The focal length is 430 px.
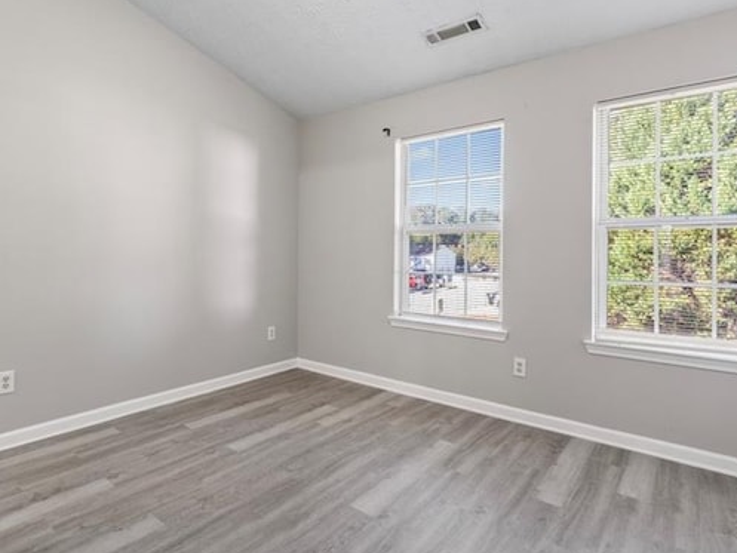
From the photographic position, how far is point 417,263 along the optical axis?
12.1 feet

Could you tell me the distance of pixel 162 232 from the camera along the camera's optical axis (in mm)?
3132

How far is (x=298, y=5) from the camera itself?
274cm

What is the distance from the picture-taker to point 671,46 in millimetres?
2606

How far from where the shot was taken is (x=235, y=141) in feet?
12.0

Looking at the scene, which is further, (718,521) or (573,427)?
(573,427)

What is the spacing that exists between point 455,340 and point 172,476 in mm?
2143

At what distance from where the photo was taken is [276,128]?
13.3 ft

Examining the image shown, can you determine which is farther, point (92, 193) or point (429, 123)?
point (429, 123)

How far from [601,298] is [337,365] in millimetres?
2255

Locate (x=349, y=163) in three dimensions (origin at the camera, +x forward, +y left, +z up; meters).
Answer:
(3.95, 0.19, 1.04)

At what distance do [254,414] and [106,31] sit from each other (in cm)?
284

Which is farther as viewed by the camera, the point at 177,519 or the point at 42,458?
the point at 42,458

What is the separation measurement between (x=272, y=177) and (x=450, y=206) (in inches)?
66.8

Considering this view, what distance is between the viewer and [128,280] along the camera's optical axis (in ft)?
9.62

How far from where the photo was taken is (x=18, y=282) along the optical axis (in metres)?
2.40

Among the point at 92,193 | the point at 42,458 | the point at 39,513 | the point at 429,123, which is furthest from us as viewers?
the point at 429,123

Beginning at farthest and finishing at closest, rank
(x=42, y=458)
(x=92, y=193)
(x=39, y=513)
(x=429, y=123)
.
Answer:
(x=429, y=123) > (x=92, y=193) > (x=42, y=458) > (x=39, y=513)

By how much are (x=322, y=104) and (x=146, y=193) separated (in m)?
1.80

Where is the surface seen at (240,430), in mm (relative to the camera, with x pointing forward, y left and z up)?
(2793, 840, -1001)

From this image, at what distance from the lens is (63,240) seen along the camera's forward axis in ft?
8.49

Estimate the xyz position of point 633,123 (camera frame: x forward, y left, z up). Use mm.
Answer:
(2783, -1620, 947)

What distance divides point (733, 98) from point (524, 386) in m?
2.06
